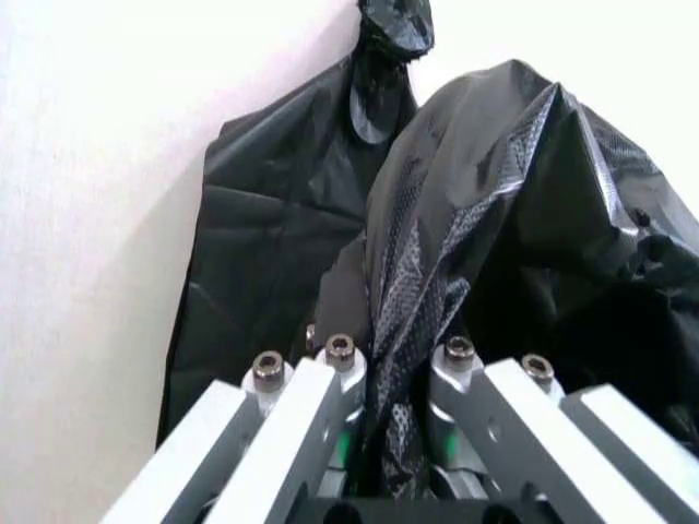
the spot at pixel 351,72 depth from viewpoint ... 33.2 cm
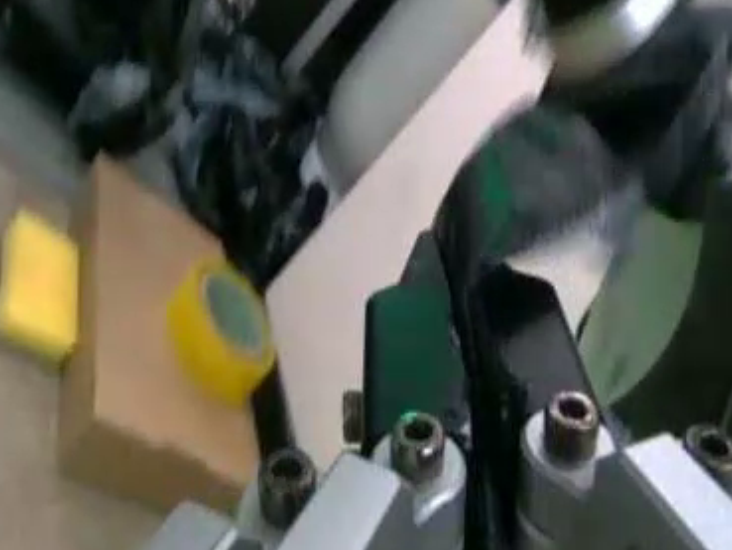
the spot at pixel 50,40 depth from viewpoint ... 74.4 cm
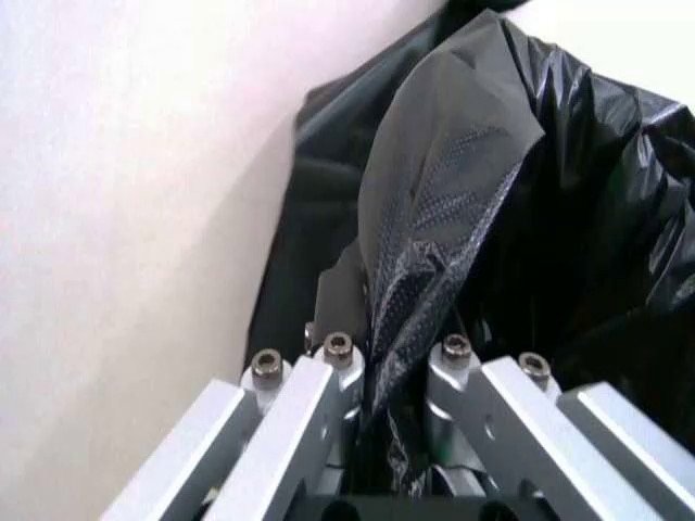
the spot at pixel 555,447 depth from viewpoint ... 6.1 cm
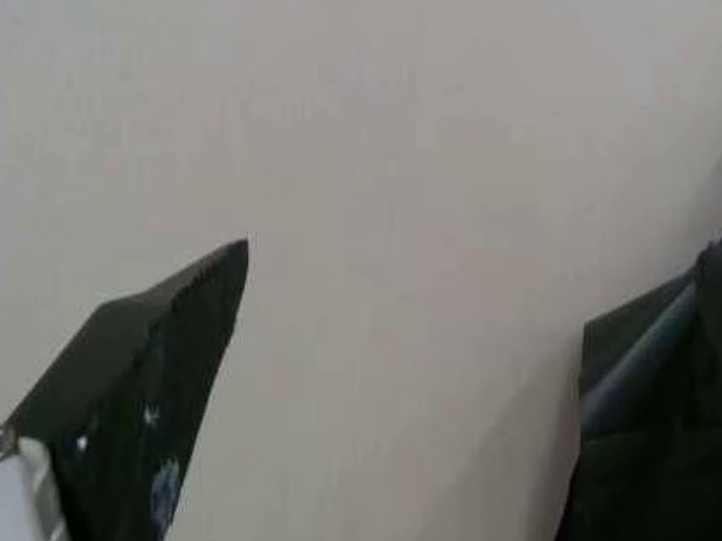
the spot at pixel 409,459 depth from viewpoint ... 38.5 cm
